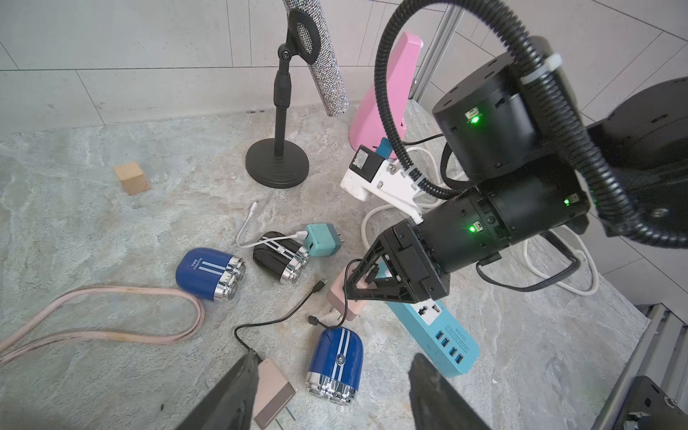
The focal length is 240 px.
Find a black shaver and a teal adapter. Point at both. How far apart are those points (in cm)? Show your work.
Black shaver: at (281, 257), depth ≈ 31.8 cm
Teal adapter: at (320, 239), depth ≈ 34.3 cm
Gap across the image ≈ 5.4 cm
Depth gap = 34.3 − 31.8 = 2.5 cm
Distance = √(gap across the image² + depth gap²) = √(5.4² + 2.5²) = 6.0 cm
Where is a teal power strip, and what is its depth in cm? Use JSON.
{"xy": [435, 335], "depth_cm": 30.9}
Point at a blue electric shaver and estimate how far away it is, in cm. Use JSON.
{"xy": [337, 358], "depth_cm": 26.4}
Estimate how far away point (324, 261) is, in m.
0.364
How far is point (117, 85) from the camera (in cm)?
40.2
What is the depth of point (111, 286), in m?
0.272
